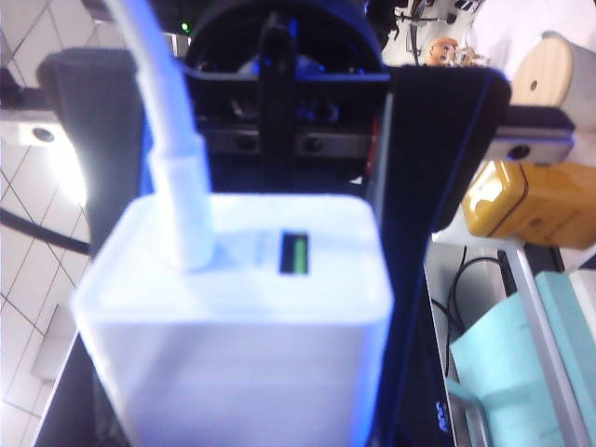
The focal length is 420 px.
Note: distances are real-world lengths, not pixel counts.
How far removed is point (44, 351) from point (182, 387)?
4054mm

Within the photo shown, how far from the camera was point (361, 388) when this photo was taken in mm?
62

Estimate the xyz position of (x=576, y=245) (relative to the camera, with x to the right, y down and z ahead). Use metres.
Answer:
(0.290, 0.022, 0.455)

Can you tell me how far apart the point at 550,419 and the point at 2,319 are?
3558 millimetres

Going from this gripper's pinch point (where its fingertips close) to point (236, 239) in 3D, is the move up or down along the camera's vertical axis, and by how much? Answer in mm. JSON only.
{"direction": "up", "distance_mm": 36}

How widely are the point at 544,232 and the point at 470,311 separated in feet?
0.740

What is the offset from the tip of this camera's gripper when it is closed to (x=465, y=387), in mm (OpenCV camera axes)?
(185, 142, 373)

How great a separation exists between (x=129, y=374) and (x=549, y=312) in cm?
39.5

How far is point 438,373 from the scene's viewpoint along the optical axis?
373 millimetres

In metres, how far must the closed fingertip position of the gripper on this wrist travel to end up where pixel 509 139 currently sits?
0.094

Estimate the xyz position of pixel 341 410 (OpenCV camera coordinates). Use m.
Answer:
(0.005, 0.029, 0.066)

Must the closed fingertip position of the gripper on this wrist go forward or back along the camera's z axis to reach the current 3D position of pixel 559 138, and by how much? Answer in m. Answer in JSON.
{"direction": "forward", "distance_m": 0.024}

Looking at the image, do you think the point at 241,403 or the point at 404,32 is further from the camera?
the point at 404,32

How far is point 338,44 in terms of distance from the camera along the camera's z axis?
0.119m

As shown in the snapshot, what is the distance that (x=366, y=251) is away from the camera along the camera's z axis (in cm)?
6.0

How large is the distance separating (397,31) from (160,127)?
2.886m

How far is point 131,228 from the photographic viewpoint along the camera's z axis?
0.208 feet

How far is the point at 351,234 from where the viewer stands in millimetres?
62

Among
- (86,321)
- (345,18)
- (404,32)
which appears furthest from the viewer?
(404,32)

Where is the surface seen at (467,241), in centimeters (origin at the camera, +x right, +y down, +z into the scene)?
(21.1, 2.2, 55.6)

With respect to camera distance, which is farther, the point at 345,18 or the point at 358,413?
the point at 345,18

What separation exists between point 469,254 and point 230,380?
0.647 metres

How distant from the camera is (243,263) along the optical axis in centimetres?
5.9

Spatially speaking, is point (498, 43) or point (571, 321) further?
point (498, 43)

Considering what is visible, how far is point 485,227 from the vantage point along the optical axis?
43.9cm

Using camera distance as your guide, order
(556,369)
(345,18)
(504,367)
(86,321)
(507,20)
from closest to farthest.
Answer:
(86,321) → (345,18) → (556,369) → (504,367) → (507,20)

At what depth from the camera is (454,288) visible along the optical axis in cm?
64.4
